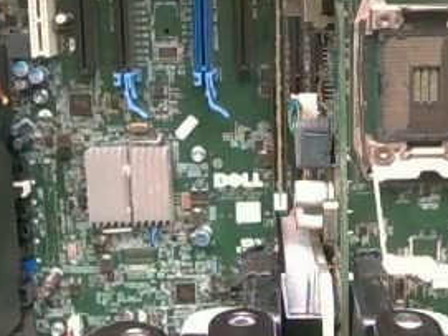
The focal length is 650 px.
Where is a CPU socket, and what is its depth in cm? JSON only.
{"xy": [424, 58], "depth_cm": 33.9}
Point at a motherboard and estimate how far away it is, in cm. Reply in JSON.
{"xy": [232, 75], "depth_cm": 34.1}
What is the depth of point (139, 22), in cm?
33.8
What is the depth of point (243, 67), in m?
0.337
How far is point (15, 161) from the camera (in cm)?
34.6
